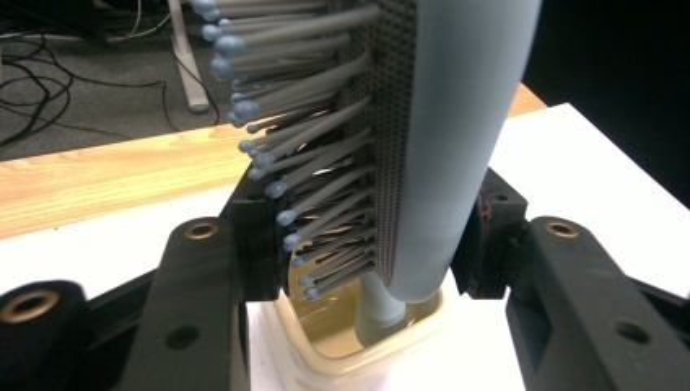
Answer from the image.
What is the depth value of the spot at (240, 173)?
34.8 cm.
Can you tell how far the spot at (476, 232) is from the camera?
8.7 cm.
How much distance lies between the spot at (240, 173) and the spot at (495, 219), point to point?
30.0 cm.
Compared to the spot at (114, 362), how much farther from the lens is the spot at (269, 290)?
2.3 cm.
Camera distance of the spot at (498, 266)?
8.9 cm.
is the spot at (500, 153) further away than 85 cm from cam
No.
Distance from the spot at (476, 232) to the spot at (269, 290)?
5.3 cm.
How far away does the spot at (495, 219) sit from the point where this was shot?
8.4 cm.
